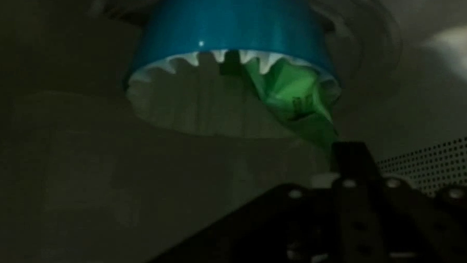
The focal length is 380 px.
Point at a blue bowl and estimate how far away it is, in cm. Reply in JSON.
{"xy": [222, 13], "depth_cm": 17.9}
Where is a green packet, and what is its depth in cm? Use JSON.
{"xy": [287, 88], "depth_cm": 18.2}
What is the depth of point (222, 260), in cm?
9.1
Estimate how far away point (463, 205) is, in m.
0.114
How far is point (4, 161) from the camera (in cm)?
30.3
